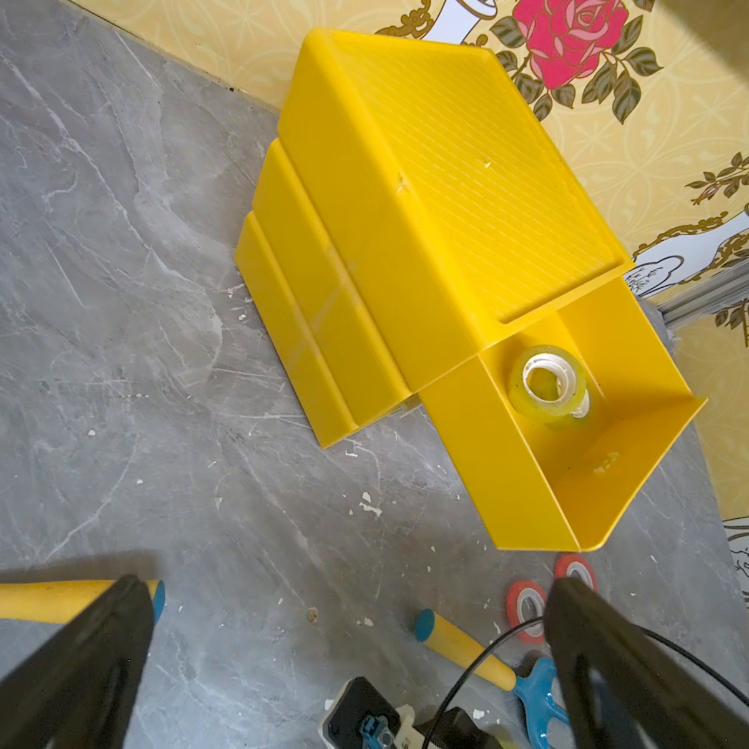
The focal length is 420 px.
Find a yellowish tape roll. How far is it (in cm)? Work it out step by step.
Location: (553, 401)
Opposite edges: (509, 382), (587, 382)
Apparent size = 587 - 509 = 78 px
Real size ≈ 5.1 cm
Depth = focal length * real size / apparent size = 420 * 5.1 / 78 = 27.5 cm
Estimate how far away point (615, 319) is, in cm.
32.9
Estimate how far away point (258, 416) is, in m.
0.382
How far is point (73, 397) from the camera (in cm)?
32.3
